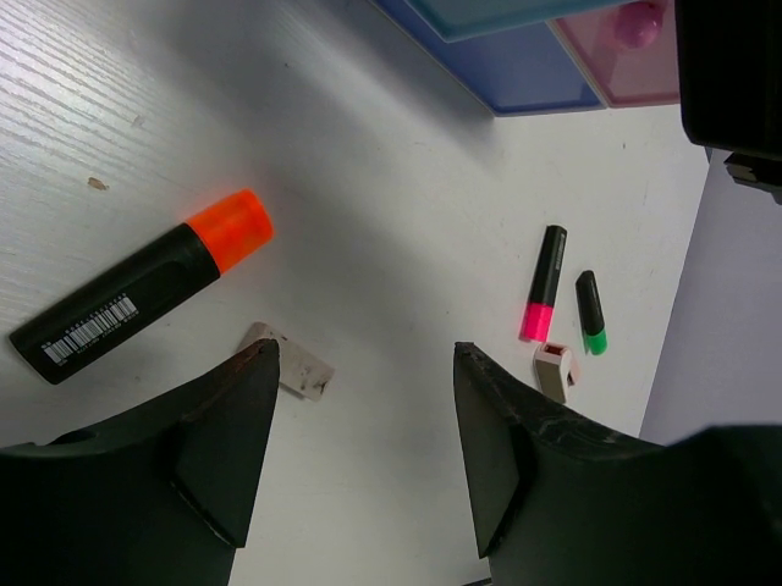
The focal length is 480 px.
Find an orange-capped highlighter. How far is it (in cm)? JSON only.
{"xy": [142, 287], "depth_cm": 18.3}
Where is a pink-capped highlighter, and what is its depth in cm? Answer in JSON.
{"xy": [539, 314], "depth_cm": 42.5}
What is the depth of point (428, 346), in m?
0.339
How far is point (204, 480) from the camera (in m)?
0.090
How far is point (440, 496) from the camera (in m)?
0.383
